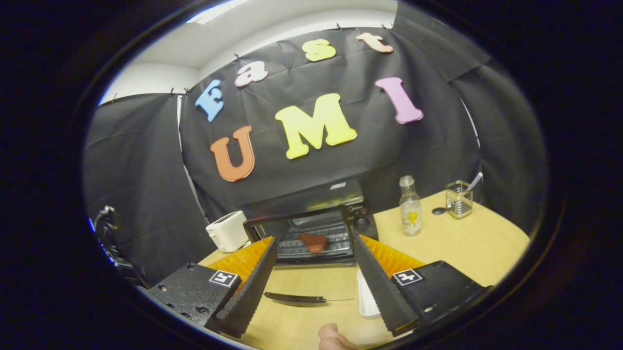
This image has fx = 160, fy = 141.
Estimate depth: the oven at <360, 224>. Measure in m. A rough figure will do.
0.31 m
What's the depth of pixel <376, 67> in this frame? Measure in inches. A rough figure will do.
22 in
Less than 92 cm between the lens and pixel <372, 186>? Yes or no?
Yes
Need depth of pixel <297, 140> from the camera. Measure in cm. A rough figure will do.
72 cm
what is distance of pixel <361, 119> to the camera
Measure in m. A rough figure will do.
0.64 m
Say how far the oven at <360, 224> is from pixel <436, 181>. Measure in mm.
586 mm
